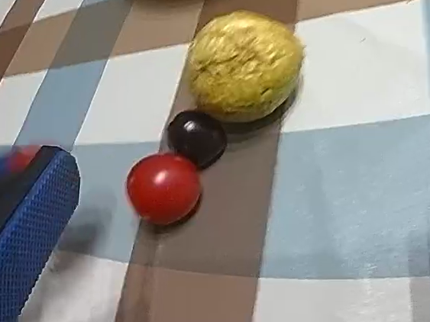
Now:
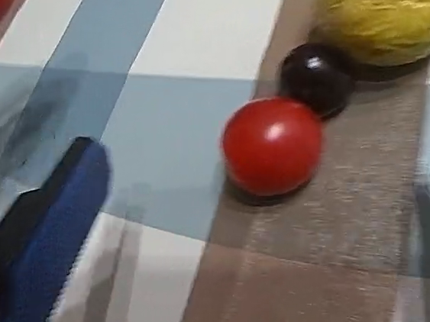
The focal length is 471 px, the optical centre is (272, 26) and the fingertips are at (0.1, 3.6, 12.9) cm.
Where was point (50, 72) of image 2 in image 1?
[17, 148]
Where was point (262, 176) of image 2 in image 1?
[155, 211]
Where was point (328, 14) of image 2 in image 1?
[193, 88]
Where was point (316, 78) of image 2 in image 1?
[191, 137]
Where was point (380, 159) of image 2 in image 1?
[245, 192]
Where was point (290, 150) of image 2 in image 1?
[173, 190]
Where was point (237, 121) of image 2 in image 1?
[134, 172]
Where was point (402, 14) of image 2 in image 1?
[236, 85]
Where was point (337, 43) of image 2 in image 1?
[203, 109]
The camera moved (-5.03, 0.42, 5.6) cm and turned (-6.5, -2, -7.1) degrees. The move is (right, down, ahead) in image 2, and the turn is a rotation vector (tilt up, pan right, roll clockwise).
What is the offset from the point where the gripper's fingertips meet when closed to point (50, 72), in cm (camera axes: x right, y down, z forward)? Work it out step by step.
In image 1: (17, 148)
Lens distortion: too large to triangulate
Depth by eye ~ 24.9 cm
Right of the camera ~ -12.8 cm
Down from the camera ~ 2.6 cm
From the fingertips = (right, down, depth) - fingertips = (-12.8, 2.6, 24.9) - (0.1, 3.6, 12.9) = (-12.9, -1.0, 12.0) cm
Would the fingertips close on that exact spot? no
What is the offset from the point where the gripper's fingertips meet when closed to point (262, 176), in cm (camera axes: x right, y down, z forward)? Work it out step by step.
In image 1: (155, 211)
Lens distortion: too large to triangulate
Depth by eye ~ 14.3 cm
Right of the camera = (x - centre x) * depth / focal length = (262 - 272) * 14.3 / 471 = -0.3 cm
Down from the camera = (y - centre y) * depth / focal length = (176 - 26) * 14.3 / 471 = 4.6 cm
From the fingertips = (right, down, depth) - fingertips = (-0.3, 4.6, 14.3) - (0.1, 3.6, 12.9) = (-0.4, 1.0, 1.4) cm
Would the fingertips close on that exact spot? maybe
